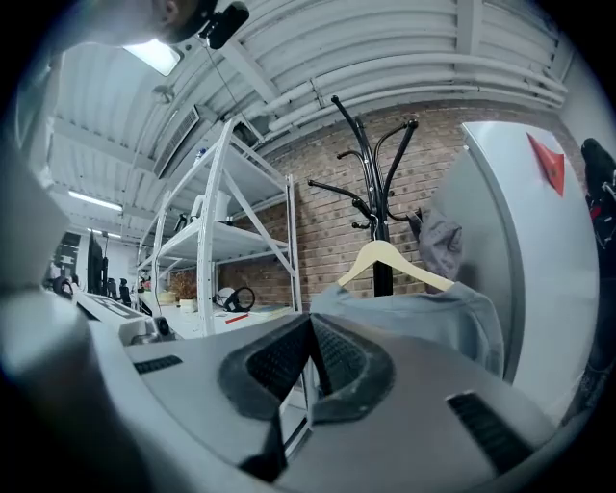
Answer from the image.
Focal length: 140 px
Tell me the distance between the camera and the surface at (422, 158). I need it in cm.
76.5 cm.
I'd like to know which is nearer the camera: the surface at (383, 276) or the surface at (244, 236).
The surface at (383, 276).
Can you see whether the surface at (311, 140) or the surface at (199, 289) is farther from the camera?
The surface at (311, 140).
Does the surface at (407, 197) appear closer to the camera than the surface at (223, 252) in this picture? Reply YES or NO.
YES.
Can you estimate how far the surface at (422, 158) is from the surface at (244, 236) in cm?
120.9 cm.
